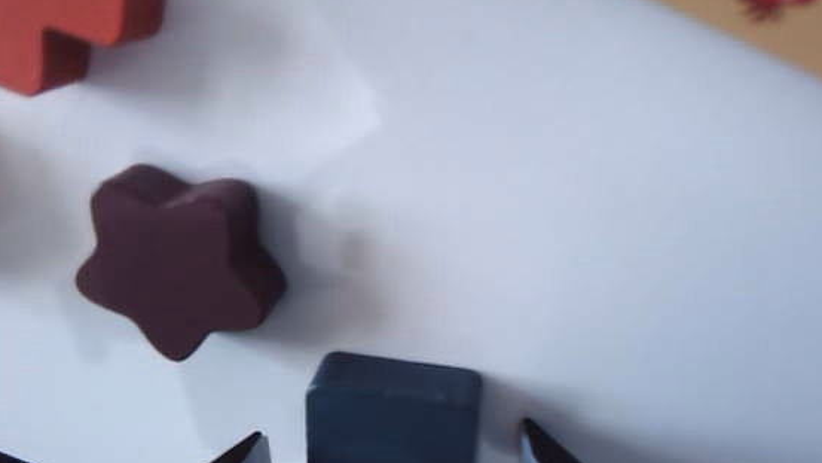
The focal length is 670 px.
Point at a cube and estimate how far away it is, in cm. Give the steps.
Location: (391, 423)
Edge pixels: (307, 430), (475, 453)
Apparent size = √((475 - 307)² + (453 - 430)²) = 170 px
Actual size ≈ 3.0 cm
Depth = focal length × actual size / apparent size = 670 × 3.0 / 170 = 11.8 cm
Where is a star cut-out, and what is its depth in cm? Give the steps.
Location: (177, 264)
Edge pixels: (166, 355), (201, 184)
Apparent size = √((201 - 166)² + (355 - 184)²) = 175 px
Actual size ≈ 3.0 cm
Depth = focal length × actual size / apparent size = 670 × 3.0 / 175 = 11.5 cm
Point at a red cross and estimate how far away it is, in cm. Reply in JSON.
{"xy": [42, 18], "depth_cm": 9.4}
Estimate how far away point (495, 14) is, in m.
0.09
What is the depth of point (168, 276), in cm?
11.0
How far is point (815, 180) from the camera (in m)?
0.10
